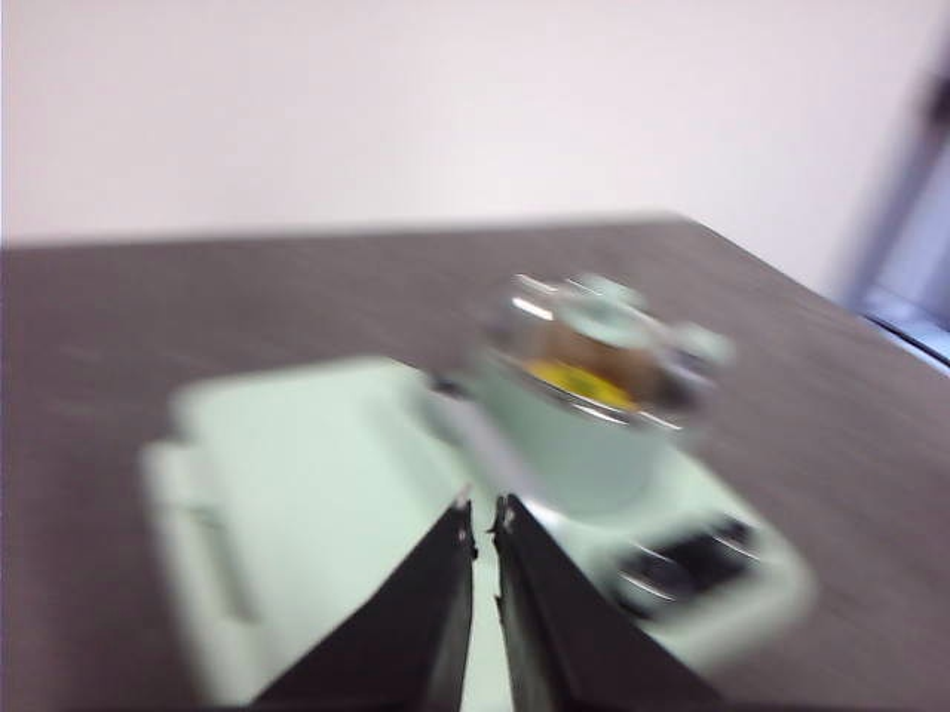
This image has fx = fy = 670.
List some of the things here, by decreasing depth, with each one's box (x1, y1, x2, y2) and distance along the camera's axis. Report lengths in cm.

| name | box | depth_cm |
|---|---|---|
| yellow object | [527, 360, 635, 409] | 46.8 |
| clear pot lid | [488, 274, 732, 417] | 43.5 |
| light green pot | [472, 349, 686, 515] | 42.1 |
| light green toy stove | [144, 276, 813, 711] | 36.4 |

